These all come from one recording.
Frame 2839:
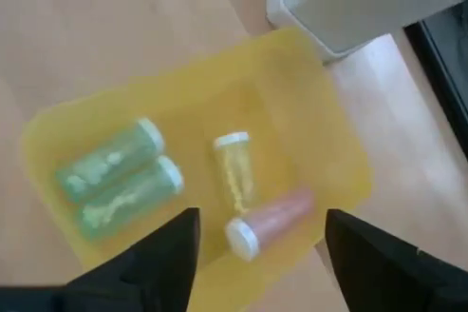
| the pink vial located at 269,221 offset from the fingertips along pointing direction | 10 cm |
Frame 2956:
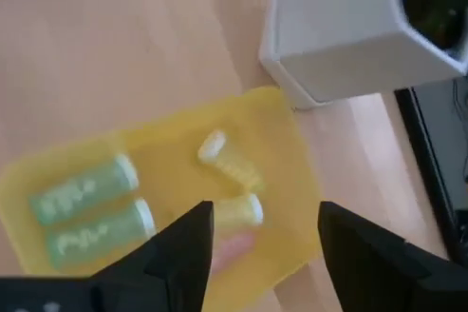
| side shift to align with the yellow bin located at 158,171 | 7 cm left |
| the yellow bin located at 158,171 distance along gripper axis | 14 cm |
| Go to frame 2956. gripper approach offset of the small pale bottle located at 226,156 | 17 cm |
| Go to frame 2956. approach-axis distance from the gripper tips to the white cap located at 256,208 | 14 cm |
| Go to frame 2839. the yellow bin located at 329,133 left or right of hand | right |
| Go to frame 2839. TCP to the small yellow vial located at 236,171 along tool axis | 14 cm |
